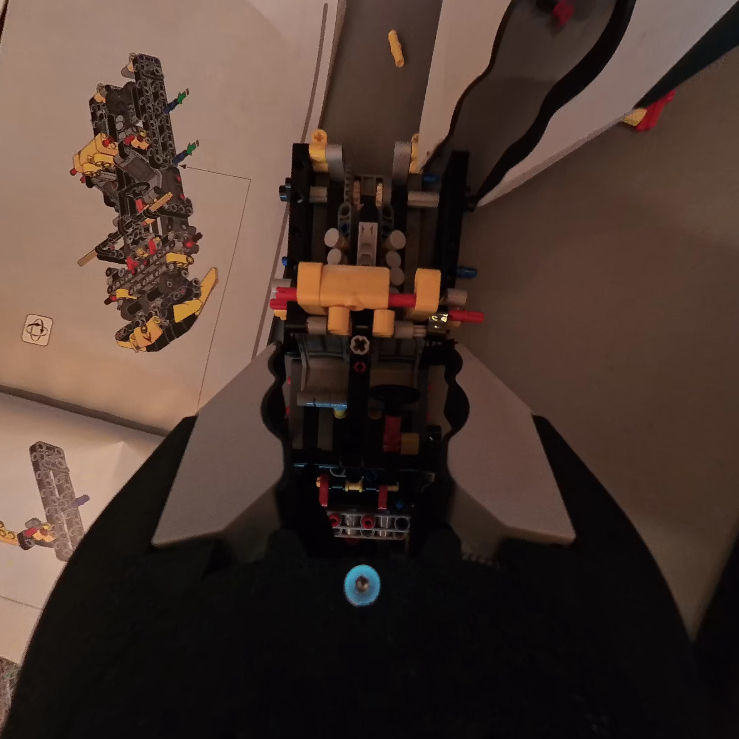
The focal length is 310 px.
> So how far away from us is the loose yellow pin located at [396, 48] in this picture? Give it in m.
about 0.167 m
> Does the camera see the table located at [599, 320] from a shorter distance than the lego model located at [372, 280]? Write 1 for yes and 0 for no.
0
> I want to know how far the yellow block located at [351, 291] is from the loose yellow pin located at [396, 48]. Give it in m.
about 0.159 m
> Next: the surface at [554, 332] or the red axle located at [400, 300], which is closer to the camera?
the red axle located at [400, 300]
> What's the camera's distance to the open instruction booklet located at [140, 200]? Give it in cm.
about 17.6 cm
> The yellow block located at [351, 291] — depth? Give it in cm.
about 10.8 cm
